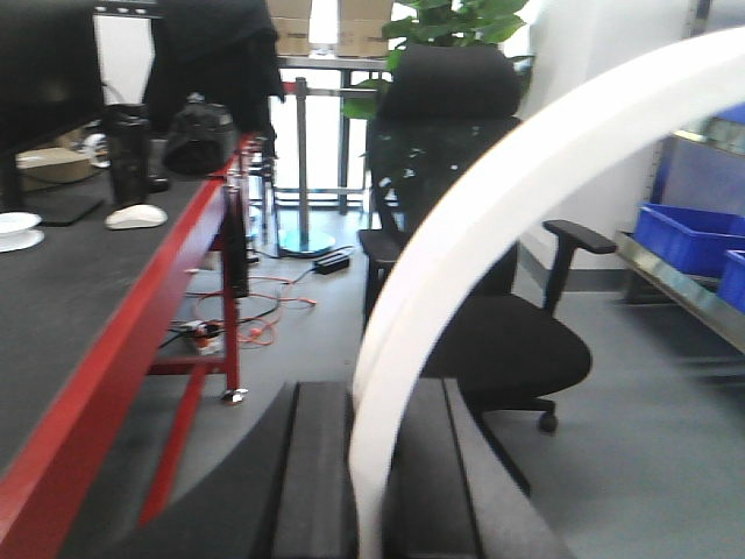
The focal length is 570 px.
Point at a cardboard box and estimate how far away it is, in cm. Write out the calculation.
Pixel: (361, 37)
Edges: (339, 39), (384, 39)
Size in pixels = 384 - 339 = 45 px
Actual size ≈ 19.9 cm
Depth = focal length · actual size / size in pixels = 570 · 19.9 / 45 = 252.1 cm
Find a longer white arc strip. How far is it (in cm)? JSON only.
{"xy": [692, 78], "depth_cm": 7.5}
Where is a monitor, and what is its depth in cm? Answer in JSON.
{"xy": [50, 72], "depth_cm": 107.6}
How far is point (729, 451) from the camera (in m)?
1.642
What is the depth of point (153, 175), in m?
1.336
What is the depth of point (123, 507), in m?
1.391
